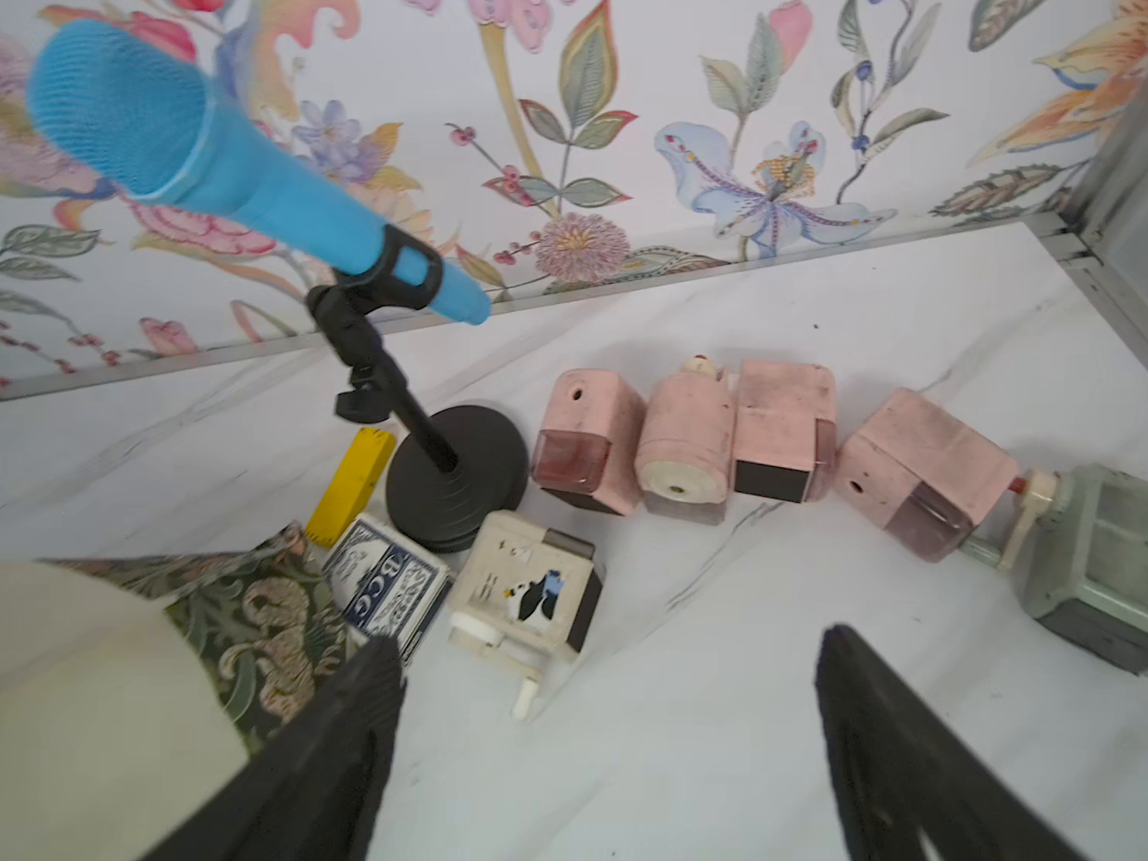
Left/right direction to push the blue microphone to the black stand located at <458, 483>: right.
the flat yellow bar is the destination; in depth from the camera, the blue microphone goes farther
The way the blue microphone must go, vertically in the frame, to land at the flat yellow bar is down.
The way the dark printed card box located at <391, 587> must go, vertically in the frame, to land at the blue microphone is up.
